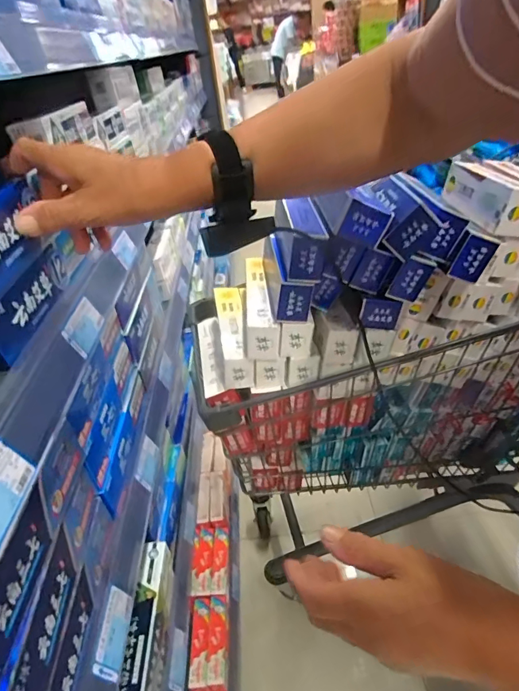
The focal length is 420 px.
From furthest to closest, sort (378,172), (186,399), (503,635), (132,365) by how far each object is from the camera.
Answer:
(186,399)
(132,365)
(378,172)
(503,635)

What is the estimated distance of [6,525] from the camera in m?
0.262

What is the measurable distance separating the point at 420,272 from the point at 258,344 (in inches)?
8.90

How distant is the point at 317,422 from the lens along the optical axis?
0.654 meters

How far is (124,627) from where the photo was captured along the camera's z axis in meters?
0.406

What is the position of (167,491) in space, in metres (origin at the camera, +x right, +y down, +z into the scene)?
(-0.165, 0.263, 0.724)

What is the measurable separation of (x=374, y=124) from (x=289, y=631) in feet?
4.509

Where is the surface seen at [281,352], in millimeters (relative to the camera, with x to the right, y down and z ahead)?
(30, 13, 593)

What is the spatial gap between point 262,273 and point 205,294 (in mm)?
848

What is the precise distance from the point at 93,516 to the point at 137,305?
35.0 centimetres

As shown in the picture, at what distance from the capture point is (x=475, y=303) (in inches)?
24.17

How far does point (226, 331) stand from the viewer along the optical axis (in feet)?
2.175

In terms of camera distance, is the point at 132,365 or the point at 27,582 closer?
the point at 27,582

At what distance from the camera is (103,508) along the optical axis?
0.445 metres

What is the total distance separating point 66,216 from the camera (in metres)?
0.374

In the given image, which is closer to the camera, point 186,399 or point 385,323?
point 385,323

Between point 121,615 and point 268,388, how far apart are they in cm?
34.4

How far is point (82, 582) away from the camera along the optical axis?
0.373 meters

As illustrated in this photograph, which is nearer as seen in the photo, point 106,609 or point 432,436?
point 106,609

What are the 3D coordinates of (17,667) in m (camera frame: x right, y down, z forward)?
(-0.166, 0.221, 0.264)

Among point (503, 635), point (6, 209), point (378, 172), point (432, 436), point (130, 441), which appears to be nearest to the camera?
point (503, 635)

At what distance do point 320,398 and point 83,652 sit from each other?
423 millimetres

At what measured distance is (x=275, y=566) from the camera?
0.939 m
